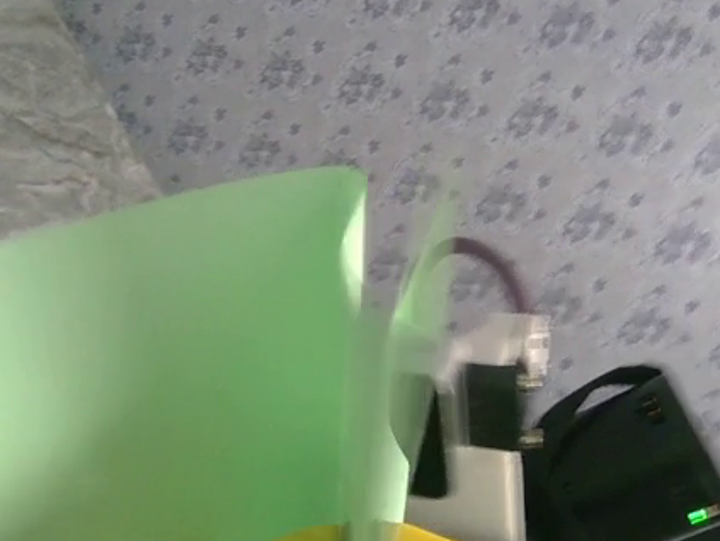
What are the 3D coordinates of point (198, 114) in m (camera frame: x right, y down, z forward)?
(-0.177, -0.169, 0.736)

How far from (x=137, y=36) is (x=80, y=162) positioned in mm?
216

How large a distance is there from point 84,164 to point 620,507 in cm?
53.1

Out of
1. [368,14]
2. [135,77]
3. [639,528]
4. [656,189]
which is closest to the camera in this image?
[639,528]

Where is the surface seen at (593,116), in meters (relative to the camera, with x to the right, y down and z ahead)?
(0.213, -0.140, 0.622)

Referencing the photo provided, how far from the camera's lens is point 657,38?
1.960ft

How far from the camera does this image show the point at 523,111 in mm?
642

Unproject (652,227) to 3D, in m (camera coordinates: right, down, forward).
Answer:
(0.270, -0.039, 0.621)

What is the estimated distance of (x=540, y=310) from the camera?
0.66m

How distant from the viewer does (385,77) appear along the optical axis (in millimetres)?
677

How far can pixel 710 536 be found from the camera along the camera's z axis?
0.23 m

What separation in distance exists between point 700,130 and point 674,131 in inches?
0.82

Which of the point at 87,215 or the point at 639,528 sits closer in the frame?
the point at 639,528

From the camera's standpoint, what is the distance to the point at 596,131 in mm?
622

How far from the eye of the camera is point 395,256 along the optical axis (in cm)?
69.7

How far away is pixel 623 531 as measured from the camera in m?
0.23

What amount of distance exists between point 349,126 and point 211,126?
156mm

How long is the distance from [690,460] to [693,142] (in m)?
0.46

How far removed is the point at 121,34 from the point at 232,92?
148 mm

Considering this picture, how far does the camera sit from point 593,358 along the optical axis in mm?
652

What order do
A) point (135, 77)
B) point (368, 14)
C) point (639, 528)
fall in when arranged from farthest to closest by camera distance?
point (135, 77) → point (368, 14) → point (639, 528)

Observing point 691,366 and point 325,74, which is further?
point 325,74

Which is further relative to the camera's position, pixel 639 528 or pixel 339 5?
pixel 339 5
